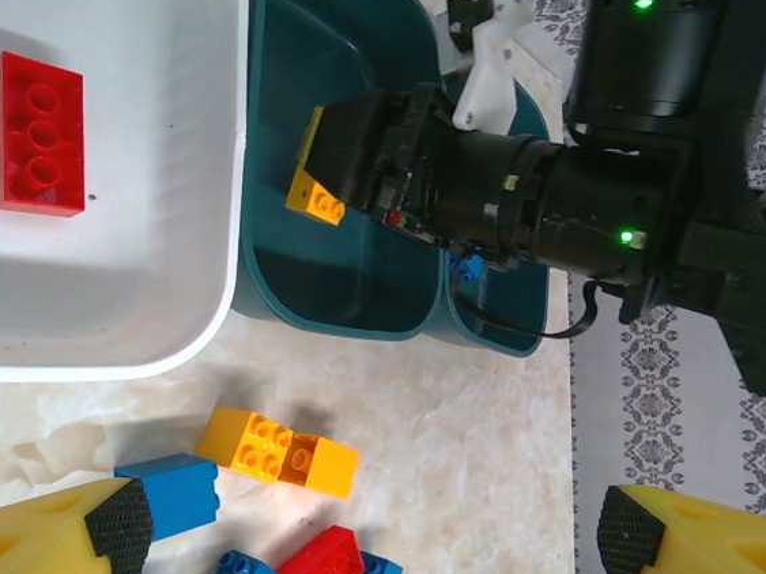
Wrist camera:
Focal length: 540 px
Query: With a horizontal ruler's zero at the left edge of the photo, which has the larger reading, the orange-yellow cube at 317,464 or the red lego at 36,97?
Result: the orange-yellow cube
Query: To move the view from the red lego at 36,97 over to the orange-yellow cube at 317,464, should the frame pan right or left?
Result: right
